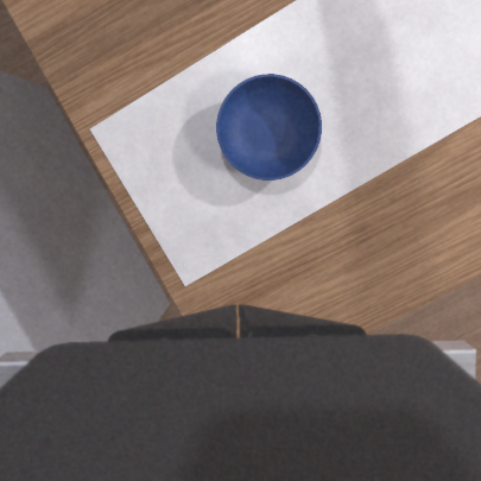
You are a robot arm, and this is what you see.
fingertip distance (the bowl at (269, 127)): 33.1 centimeters
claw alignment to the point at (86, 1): left 17.4 centimeters, up 24.8 centimeters
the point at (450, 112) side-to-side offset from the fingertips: right 24.4 centimeters
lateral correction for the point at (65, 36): left
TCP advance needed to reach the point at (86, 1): 33.1 centimeters
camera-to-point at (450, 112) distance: 44.1 centimeters
